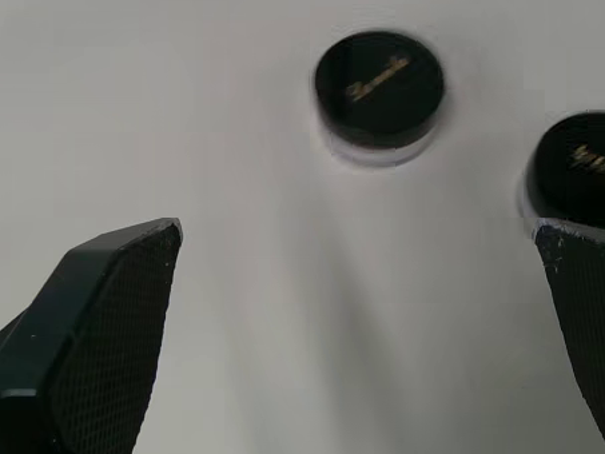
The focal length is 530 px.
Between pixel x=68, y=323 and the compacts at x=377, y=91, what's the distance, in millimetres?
161 millimetres.

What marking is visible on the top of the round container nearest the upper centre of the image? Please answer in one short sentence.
It bears slanted, gold-toned script lettering.

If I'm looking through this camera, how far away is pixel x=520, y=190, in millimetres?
197 millimetres.

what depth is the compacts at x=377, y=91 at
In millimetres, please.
200 millimetres.

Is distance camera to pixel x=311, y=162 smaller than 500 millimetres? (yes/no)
Yes.

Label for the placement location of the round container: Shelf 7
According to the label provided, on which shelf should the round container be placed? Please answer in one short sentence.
The round container should be placed on shelf 7.

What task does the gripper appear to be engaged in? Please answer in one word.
Grasping

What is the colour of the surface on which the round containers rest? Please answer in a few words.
White or pale grey

